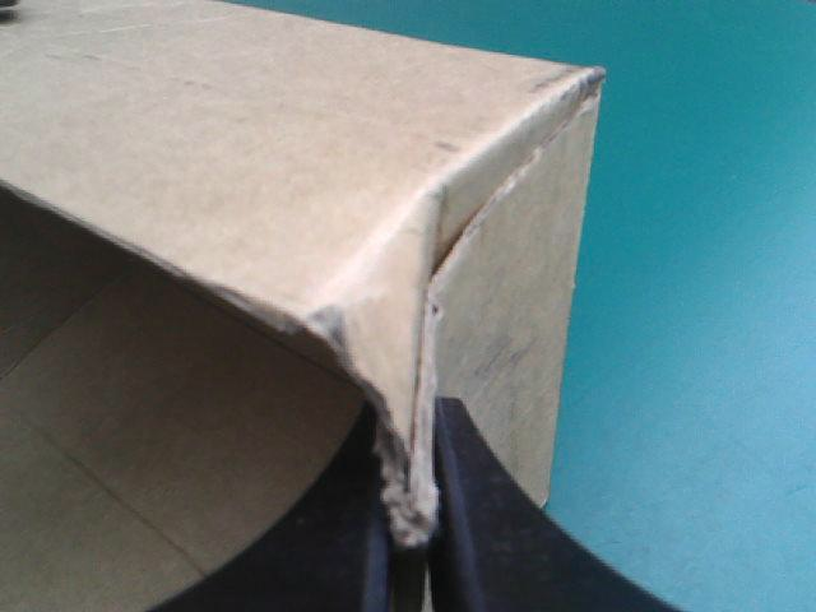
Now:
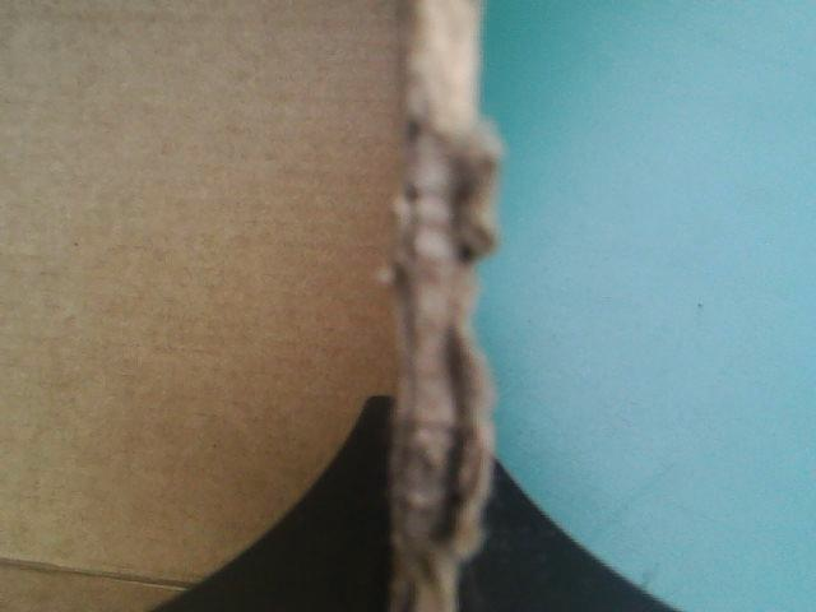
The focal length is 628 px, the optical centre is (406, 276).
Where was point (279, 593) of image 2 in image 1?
on the gripper
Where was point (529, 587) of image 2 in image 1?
on the gripper
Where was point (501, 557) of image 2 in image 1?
on the gripper
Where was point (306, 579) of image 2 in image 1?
on the gripper
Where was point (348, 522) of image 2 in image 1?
on the gripper
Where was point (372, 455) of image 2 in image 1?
on the gripper
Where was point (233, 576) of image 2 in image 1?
on the gripper
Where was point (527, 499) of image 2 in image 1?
on the gripper
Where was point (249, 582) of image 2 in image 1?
on the gripper
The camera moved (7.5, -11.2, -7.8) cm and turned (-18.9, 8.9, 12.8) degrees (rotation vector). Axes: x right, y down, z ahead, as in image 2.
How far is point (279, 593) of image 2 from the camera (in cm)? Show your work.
Match in image 1: it moves with the camera, so can't triangulate
Depth by eye ≈ 6.1 cm
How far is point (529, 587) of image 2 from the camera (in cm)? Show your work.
Match in image 1: it moves with the camera, so can't triangulate
Depth by eye ≈ 6.3 cm
